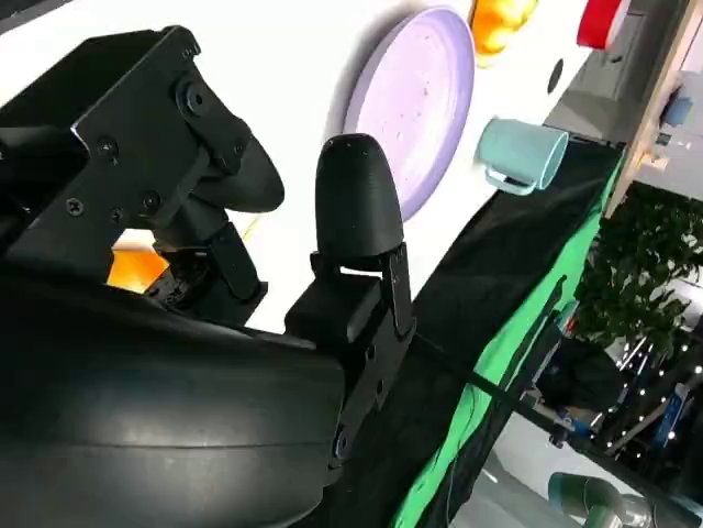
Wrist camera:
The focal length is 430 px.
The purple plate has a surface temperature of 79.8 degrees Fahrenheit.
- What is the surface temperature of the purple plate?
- The purple plate's surface temperature is 79.8 degrees Fahrenheit.
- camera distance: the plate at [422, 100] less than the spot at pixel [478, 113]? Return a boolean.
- true
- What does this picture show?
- It shows a black robot gripper above a white table with colourful tableware, in a room with plants and lights behind.
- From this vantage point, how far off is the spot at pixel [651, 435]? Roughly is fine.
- approx. 440cm
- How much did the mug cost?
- The photo doesn't show the mug's price, so I can't tell.
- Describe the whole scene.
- A black robotic gripper reaches over a white table that holds a round purple dish, a light teal cup with a handle, and some orange and red items. Beside the table there is black fabric and a bright green strip. Leafy greenery and small lights can be seen in the background, and the view is turned sideways.
